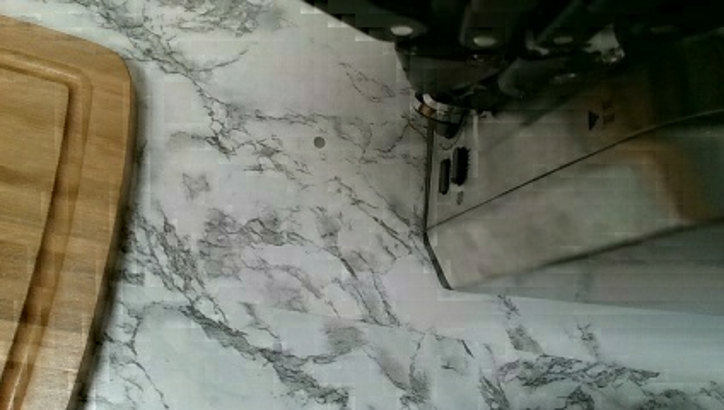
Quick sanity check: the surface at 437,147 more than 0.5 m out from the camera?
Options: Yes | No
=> No
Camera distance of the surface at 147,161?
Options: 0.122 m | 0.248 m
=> 0.248 m
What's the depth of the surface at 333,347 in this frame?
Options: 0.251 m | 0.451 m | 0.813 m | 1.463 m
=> 0.251 m
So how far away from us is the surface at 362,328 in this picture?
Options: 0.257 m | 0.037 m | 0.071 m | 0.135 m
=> 0.257 m
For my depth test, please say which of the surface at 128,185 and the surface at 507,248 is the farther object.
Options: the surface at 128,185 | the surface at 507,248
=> the surface at 128,185
